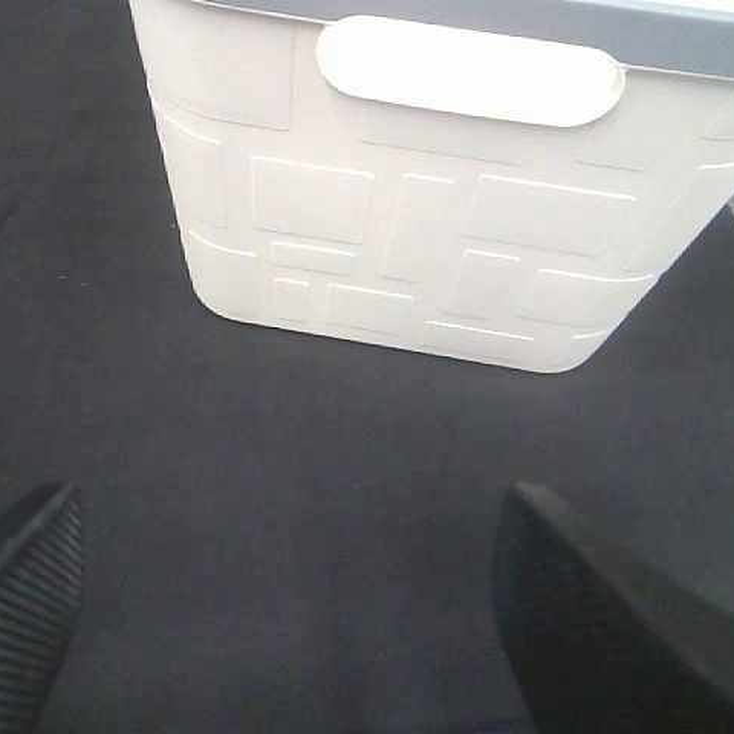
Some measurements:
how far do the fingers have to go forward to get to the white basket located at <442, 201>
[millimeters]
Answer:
184 mm.
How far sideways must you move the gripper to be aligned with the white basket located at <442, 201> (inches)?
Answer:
Right: 2.4 in.
